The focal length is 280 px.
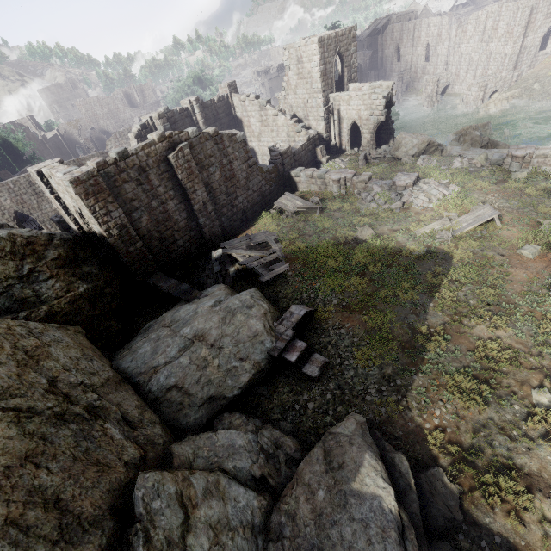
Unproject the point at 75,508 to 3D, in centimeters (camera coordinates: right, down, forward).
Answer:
(-363, 422, 499)

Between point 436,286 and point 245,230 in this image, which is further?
point 245,230

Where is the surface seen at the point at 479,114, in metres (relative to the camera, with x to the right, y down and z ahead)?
(26.46, -20.89, 35.66)

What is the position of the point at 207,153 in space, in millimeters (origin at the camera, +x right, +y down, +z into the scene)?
(-4189, -7552, 17078)

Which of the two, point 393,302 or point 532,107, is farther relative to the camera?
point 532,107

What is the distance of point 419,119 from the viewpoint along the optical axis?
42.6m

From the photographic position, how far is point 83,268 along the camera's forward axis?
13211 mm

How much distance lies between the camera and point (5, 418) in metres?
5.71

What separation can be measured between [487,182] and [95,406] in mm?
21738

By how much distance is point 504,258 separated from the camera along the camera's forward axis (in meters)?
11.8

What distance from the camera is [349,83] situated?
28766 mm

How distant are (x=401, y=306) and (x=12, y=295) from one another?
15.1 metres

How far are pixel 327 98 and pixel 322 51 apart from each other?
3788mm

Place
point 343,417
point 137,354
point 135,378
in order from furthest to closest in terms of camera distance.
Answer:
1. point 137,354
2. point 135,378
3. point 343,417

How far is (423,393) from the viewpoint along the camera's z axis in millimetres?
8461

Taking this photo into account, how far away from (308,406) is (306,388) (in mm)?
656

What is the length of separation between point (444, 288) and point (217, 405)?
10.0m

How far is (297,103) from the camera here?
2933 centimetres

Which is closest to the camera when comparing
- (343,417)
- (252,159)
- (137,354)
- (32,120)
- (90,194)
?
(343,417)

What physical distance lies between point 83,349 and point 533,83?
53.8m

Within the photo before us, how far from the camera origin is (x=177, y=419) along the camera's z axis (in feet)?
30.4

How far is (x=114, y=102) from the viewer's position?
7412 cm

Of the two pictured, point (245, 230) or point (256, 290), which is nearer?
point (256, 290)
